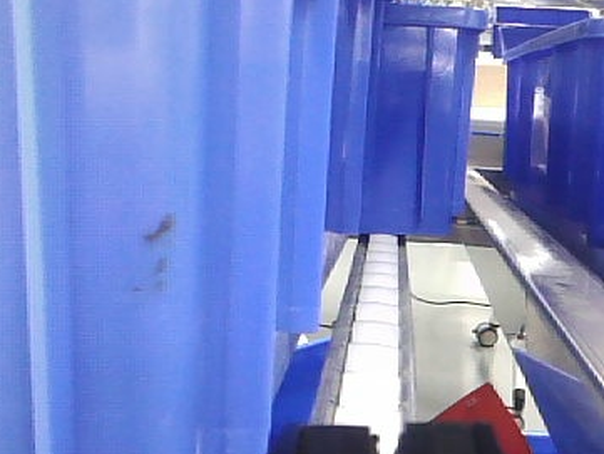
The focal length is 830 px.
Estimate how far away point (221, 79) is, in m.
0.179
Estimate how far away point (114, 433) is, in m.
0.179
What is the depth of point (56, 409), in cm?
17.6
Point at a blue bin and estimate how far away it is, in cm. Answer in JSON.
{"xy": [578, 77], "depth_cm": 65.0}
